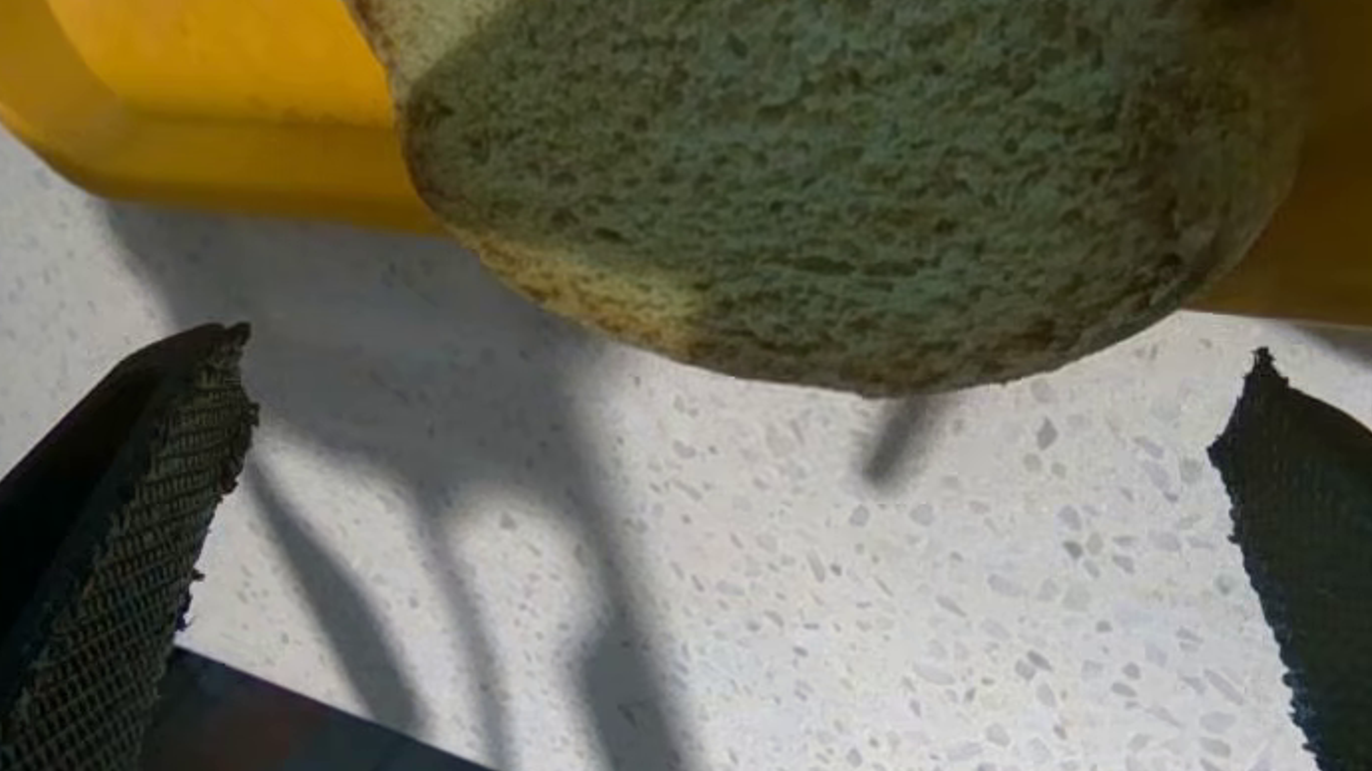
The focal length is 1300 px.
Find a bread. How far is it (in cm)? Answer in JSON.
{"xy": [823, 14], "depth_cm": 10.4}
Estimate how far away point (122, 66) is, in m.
0.229
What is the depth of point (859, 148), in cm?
10.9
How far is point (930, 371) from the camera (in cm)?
11.6
